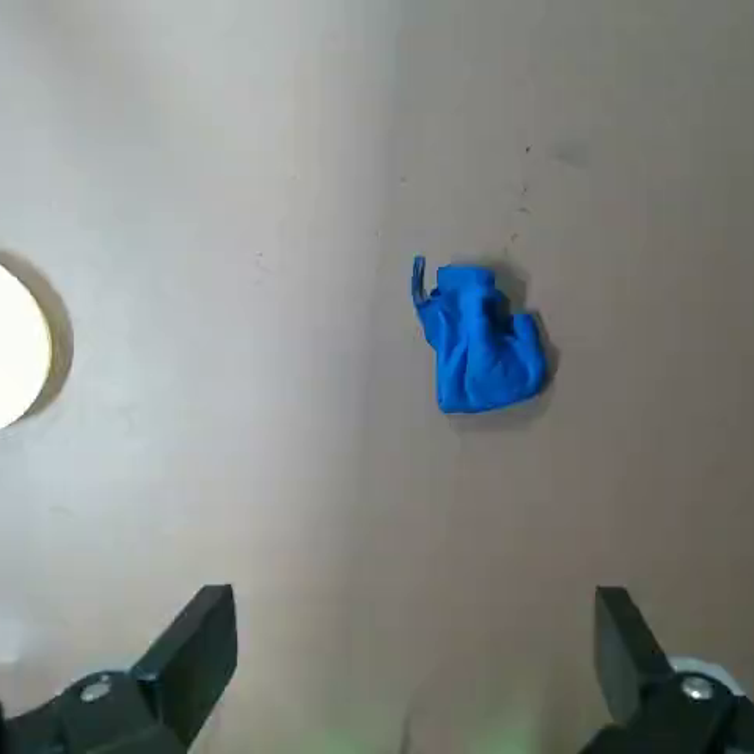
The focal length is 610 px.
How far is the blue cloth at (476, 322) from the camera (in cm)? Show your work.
Physical size ~ 13.7 cm
Endpoints: (463, 266), (497, 407)
Size in the image = sqrt((497 - 463)**2 + (407 - 266)**2) = 145 px
Depth = focal length * physical size / size in the image = 610 * 13.7 / 145 = 57.6 cm
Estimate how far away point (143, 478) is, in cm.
62.7
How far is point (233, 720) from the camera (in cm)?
66.8
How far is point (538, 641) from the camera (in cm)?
65.3
